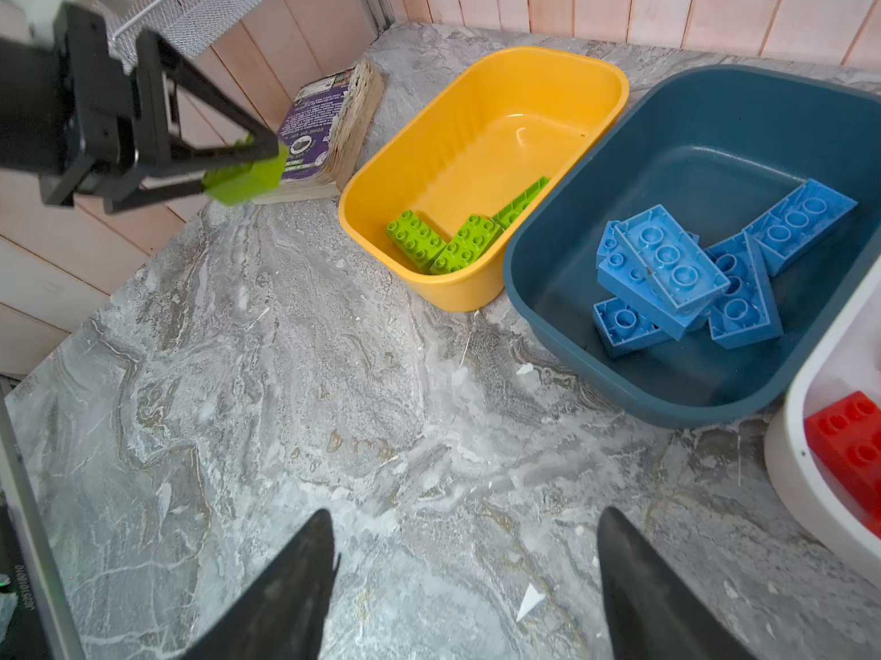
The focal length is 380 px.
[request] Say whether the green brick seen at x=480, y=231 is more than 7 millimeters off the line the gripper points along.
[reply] yes
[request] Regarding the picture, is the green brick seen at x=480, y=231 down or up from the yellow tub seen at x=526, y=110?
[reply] down
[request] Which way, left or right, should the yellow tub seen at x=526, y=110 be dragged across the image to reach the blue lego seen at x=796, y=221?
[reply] right
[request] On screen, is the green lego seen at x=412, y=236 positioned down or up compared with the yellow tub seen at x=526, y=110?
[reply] down
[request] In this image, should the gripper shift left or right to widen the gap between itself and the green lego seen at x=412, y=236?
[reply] right
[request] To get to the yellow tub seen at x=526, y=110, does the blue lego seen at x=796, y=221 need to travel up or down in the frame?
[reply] up
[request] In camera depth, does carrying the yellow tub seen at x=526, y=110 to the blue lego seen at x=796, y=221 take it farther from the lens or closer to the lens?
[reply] closer
